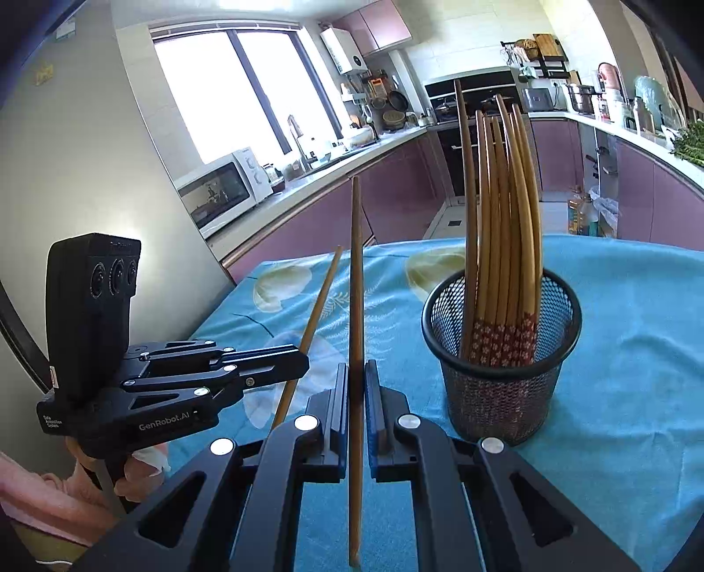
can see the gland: no
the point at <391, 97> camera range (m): 2.10
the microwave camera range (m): 0.84
